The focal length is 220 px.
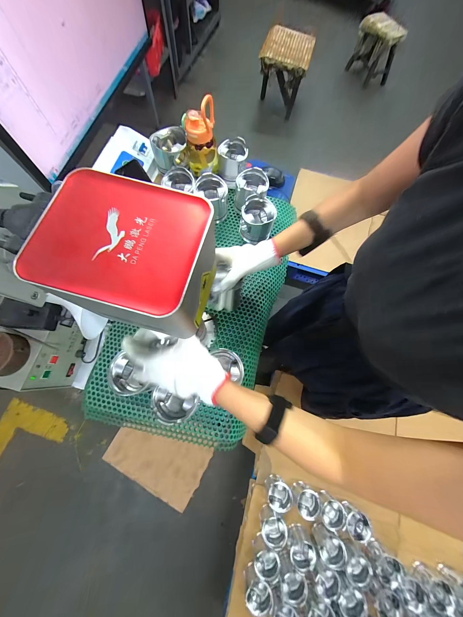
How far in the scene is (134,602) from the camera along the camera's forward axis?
3.367ft

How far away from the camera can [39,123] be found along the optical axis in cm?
33.6

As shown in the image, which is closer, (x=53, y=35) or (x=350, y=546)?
(x=53, y=35)

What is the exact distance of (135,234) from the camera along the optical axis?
158 mm

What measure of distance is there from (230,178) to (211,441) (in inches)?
29.99

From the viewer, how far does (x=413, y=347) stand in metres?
0.199

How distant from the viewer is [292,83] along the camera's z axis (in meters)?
1.817

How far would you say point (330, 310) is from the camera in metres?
0.454

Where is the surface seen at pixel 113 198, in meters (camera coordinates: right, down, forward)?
(-0.090, -0.084, 0.164)

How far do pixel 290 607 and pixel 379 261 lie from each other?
119.1cm

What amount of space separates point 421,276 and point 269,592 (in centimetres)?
117.9

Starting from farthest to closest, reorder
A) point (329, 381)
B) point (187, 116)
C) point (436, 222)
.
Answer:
point (187, 116), point (329, 381), point (436, 222)

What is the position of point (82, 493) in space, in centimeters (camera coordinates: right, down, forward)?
(-72.9, 90.6, 105.7)

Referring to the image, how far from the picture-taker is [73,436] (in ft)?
3.764

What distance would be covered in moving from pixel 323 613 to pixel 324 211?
127.6 centimetres

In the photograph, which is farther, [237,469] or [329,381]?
[237,469]

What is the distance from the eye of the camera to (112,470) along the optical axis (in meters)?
1.156

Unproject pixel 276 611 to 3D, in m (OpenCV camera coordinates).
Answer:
(0.155, 1.041, 0.741)

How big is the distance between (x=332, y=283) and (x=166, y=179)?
1.685 feet

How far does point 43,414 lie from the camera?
1.207 metres

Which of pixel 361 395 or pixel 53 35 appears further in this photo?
pixel 53 35

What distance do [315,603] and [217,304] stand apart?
1118 millimetres

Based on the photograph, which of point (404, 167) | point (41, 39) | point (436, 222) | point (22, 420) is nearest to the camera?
point (436, 222)
